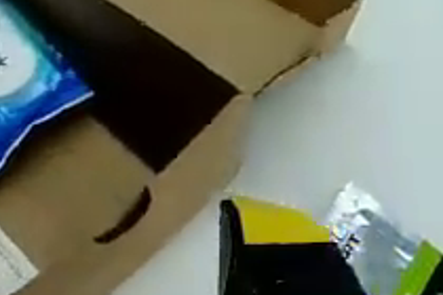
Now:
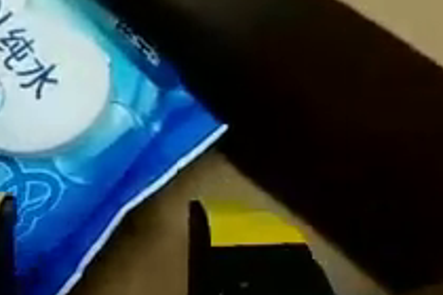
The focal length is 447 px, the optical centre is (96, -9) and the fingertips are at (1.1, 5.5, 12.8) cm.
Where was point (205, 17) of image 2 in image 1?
[95, 41]
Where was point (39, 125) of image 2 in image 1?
out of view
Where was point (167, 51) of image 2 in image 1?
[68, 55]
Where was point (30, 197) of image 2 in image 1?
out of view
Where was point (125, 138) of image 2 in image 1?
[39, 96]
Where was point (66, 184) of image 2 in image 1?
[4, 118]
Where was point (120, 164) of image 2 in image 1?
[33, 108]
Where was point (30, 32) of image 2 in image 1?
out of view
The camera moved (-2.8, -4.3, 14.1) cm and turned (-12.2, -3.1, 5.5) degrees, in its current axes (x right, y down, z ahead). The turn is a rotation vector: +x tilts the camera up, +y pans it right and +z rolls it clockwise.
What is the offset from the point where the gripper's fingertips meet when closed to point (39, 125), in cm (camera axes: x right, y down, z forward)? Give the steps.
Same point in image 1: out of view, so can't triangulate
Depth ≈ 15.6 cm
Right of the camera ≈ -2.1 cm
Down from the camera ≈ 4.9 cm
Offset = (right, down, depth) − fingertips = (-2.1, 4.9, 15.6) − (1.1, 5.5, 12.8) = (-3.2, -0.6, 2.8) cm
Between the fingers? no
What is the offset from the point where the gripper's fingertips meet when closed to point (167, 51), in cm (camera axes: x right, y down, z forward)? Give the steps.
Same point in image 1: (68, 55)
Lens distortion: small
Without the rotation = (68, 55) rotated by (12.2, 3.1, -5.5) degrees = (94, -39)
Parallax in y = -39 − 51 = -90 px
Pixels from centre = -39 − (-9) = -30 px
Depth = (focal length × move down − pixels from centre × move ahead) ÷ parallax = (447 × (-4.3) − (-30) × 14.1) ÷ (-90) = (-1922.1 − (-423)) ÷ (-90) = -1499.1 ÷ (-90) = 16.7 cm
Right of the camera = (x − centre x) × depth ÷ focal length = (167 − 96) × 16.7 ÷ 447 = 2.7 cm
Down from the camera = (y − centre y) × depth ÷ focal length = (51 − (-9)) × 16.7 ÷ 447 = 2.2 cm
Offset = (right, down, depth) − fingertips = (2.7, 2.2, 16.7) − (1.1, 5.5, 12.8) = (1.6, -3.3, 3.9) cm
Between the fingers? no
